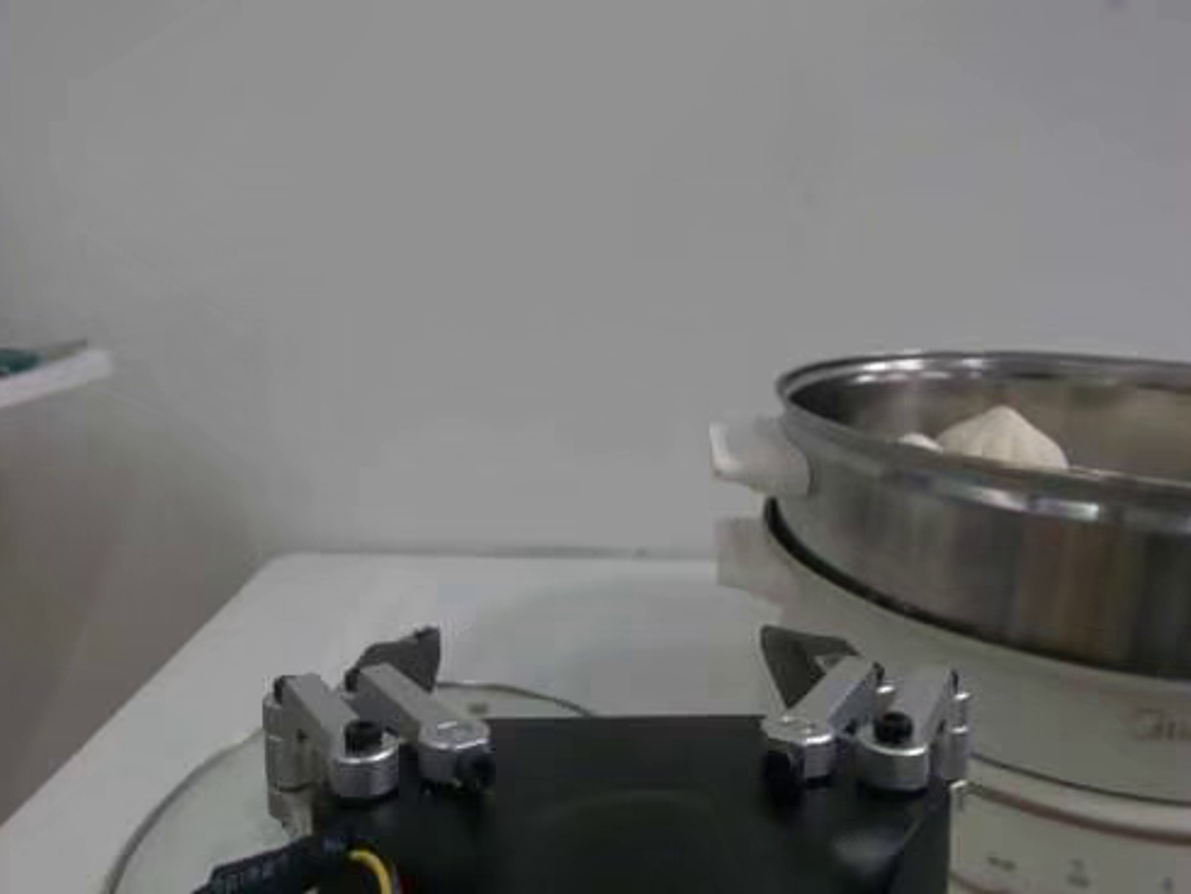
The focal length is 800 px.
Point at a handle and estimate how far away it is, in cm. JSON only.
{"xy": [757, 460], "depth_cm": 39.2}
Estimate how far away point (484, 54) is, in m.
0.650
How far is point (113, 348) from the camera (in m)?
0.746
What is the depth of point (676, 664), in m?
0.577
